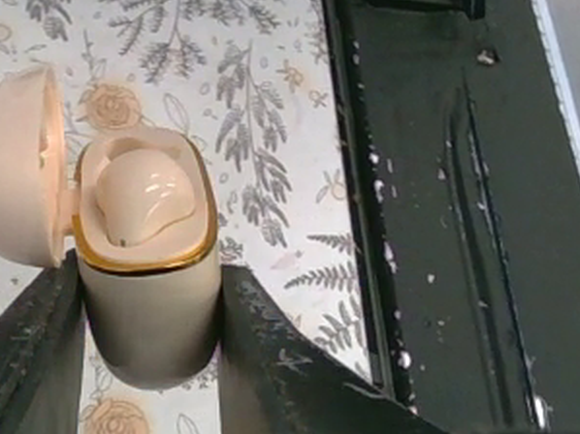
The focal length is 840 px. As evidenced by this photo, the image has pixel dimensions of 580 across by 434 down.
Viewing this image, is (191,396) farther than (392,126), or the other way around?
(392,126)

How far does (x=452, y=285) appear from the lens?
415 millimetres

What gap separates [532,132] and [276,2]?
6.01 inches

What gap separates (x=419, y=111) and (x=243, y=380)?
14.00 inches

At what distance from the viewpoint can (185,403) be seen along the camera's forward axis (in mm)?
347

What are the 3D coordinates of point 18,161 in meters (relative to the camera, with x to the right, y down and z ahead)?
(-0.039, -0.008, 0.115)

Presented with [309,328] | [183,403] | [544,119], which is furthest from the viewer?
[544,119]

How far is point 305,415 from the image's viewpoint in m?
0.083

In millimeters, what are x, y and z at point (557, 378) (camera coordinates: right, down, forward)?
(122, 75, 415)

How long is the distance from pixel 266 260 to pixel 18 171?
0.273 metres

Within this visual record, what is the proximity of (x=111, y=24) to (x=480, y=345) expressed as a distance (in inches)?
9.16

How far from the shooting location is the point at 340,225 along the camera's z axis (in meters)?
0.407

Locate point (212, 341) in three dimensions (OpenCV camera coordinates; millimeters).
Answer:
(-13, 20, 137)

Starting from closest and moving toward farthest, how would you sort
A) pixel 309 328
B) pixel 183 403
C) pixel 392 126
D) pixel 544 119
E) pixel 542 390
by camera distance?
1. pixel 183 403
2. pixel 309 328
3. pixel 542 390
4. pixel 392 126
5. pixel 544 119

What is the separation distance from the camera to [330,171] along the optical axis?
41.4cm

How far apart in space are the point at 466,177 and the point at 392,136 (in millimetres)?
43

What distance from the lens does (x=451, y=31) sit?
473 millimetres

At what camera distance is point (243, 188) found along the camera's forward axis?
393 millimetres

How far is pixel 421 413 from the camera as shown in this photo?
15.16 inches

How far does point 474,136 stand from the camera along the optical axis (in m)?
0.452

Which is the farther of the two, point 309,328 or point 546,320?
point 546,320

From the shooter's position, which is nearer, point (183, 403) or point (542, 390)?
point (183, 403)

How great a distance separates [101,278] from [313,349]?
0.035 meters
